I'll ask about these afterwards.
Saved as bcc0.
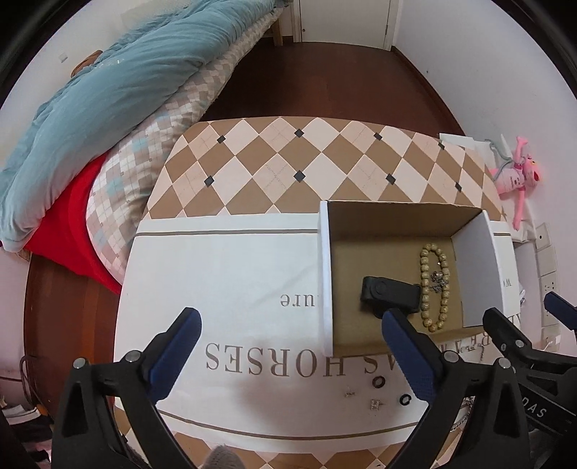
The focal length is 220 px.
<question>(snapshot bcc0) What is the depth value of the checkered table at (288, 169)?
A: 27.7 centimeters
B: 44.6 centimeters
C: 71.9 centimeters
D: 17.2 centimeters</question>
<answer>A</answer>
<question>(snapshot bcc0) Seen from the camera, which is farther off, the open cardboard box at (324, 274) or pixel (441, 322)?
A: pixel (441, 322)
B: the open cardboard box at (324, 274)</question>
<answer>A</answer>
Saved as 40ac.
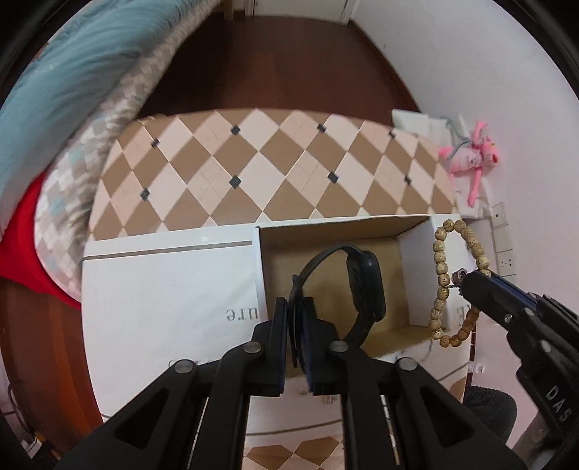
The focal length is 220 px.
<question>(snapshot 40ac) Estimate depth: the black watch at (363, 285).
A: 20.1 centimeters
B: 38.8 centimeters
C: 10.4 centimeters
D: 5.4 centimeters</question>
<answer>C</answer>
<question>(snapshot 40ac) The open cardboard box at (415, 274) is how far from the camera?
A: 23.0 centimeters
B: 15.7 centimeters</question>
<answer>A</answer>
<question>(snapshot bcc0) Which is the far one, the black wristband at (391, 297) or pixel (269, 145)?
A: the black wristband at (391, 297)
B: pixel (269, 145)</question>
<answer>B</answer>
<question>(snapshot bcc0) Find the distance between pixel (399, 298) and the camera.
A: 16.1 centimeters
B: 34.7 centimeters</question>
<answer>A</answer>
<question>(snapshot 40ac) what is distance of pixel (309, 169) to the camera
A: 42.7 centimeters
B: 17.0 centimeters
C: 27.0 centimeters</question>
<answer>C</answer>
